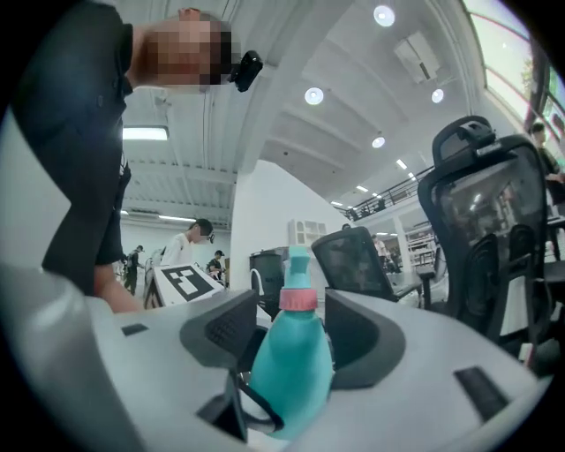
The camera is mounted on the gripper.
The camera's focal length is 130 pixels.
Question: Does the spot at <197, 124> appear closer to the camera than the spot at <310, 192> in this picture? Yes or no?
Answer: Yes.

Question: Using depth, how far is the spot at <197, 252> from the spot at <176, 189>, in cm? A rough figure will do. Spell it out.
Answer: One hundred eighty-nine centimetres.

Question: If you measured from the camera, would the spot at <176, 189> or the spot at <197, 252> be closer?
Answer: The spot at <176, 189>.

Question: What is the depth value of the spot at <295, 200>, in cm? A rough figure will do. Spell it out.
Answer: Three hundred forty-four centimetres.

Question: Find the real distance, not the image one, between the spot at <207, 193> and the spot at <310, 192>. (in cm) A rough figure will do. Spell it out.
Answer: Two hundred eighty centimetres.

Question: Could you estimate how far the spot at <207, 193> is from the camera, in cm? A rough figure will do. Spell it out.
Answer: Two hundred ninety-seven centimetres.

Question: In this picture, how far from the camera is the spot at <350, 112>, in cm? A rough figure will do. Spell it out.
Answer: Three hundred twenty-one centimetres.

